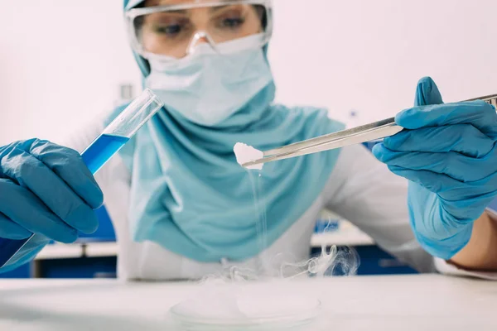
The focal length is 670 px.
Give the depth of the spot at pixel column 425, row 165 relative to the camera. No need to be exact. 22 inches.
Guess how far the spot at pixel column 216, row 54 is from the lens. No need to be exact. 32 inches.
From the white face mask near column 210, row 80, how far is the spot at pixel column 479, row 135? No need to be exact. 14 inches.
